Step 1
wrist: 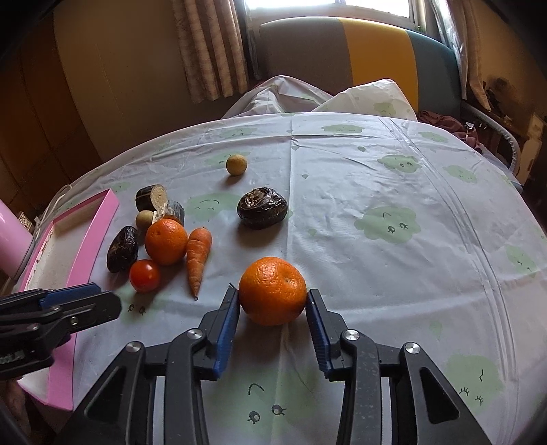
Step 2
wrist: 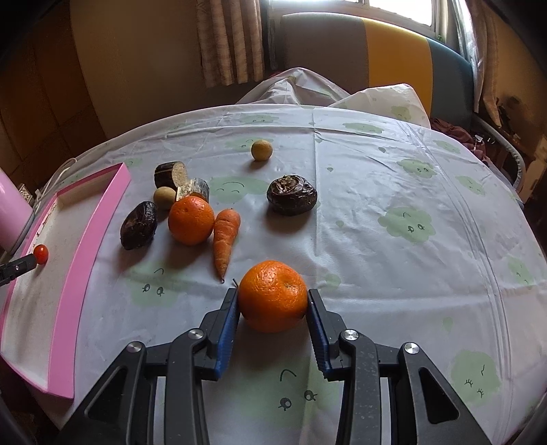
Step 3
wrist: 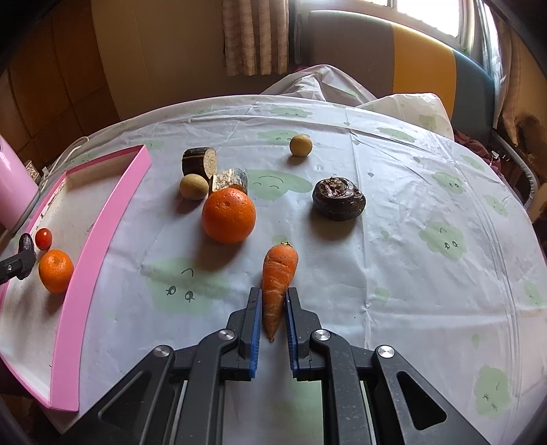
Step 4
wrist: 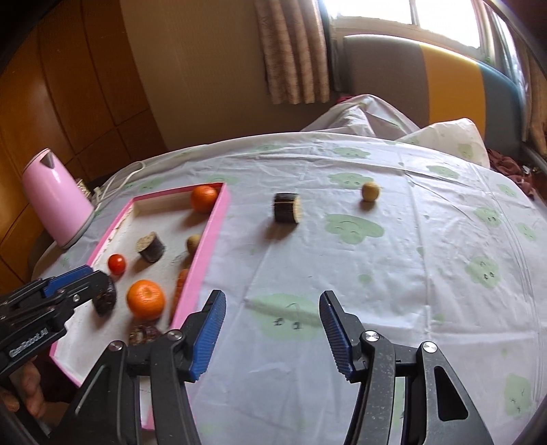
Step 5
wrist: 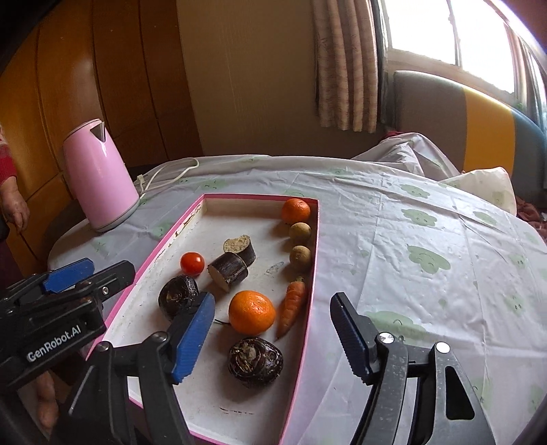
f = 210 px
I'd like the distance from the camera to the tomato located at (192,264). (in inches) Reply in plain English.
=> That's 8.7 inches.
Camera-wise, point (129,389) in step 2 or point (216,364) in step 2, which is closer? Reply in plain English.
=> Point (129,389) in step 2 is in front.
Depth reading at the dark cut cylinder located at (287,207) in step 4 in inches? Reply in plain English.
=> Approximately 8.8 inches.
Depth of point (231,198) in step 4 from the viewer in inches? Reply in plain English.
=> It's about 12.0 inches away.
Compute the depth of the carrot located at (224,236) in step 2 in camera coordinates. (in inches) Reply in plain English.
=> 6.1 inches from the camera.
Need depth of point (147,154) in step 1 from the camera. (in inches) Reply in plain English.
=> It's roughly 13.9 inches from the lens.
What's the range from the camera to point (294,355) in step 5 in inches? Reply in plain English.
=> It's roughly 6.2 inches from the lens.
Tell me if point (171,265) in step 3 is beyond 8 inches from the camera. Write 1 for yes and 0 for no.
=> 0
